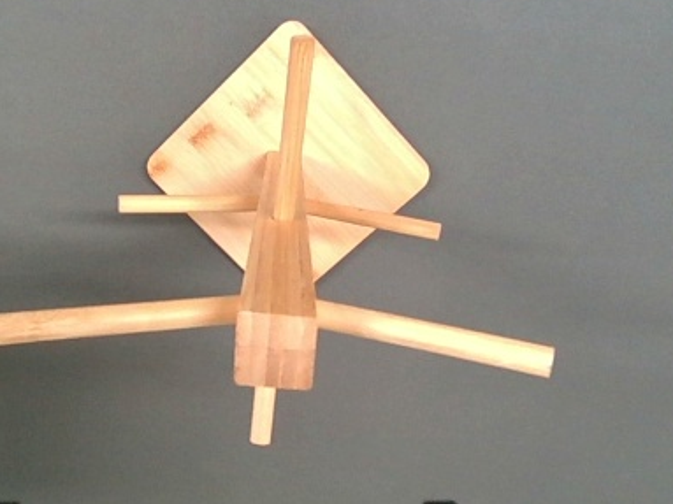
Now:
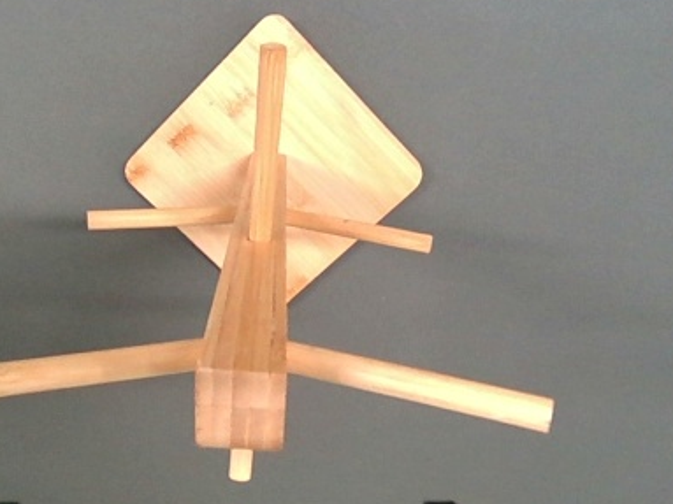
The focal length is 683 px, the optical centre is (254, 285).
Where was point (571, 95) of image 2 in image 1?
[572, 102]
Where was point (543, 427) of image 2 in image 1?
[546, 373]
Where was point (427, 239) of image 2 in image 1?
[436, 227]
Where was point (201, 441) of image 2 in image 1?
[239, 380]
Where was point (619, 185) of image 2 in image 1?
[617, 188]
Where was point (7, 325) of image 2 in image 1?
hidden
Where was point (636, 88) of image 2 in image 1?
[634, 96]
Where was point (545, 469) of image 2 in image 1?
[545, 464]
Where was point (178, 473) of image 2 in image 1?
[189, 462]
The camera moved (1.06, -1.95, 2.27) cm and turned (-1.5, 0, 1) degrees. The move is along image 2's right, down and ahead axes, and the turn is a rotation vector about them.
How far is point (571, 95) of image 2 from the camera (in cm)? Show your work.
In image 1: (572, 102)
Lens distortion: small
Corrected for the turn = (572, 102) rotated by (1.5, 0, -1) degrees = (571, 77)
Parallax in y = 77 − 95 = -18 px
Pixels from centre = 77 − 285 = -208 px
Depth = (focal length × move down − pixels from centre × move ahead) / parallax = (683 × (-1.95) − (-208) × 2.27) / (-18) = (-1331.85 − (-472.16)) / (-18) = -859.69 / (-18) = 47.8 cm
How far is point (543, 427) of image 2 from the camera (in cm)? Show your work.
In image 1: (546, 373)
Lens distortion: small
Corrected for the turn = (546, 373) rotated by (1.5, 0, -1) degrees = (546, 350)
Parallax in y = 350 − 427 = -77 px
Pixels from centre = 350 − 285 = 65 px
Depth = (focal length × move down − pixels from centre × move ahead) / parallax = (683 × (-1.95) − 65 × 2.27) / (-77) = (-1331.85 − 147.55) / (-77) = -1479.4 / (-77) = 19.2 cm
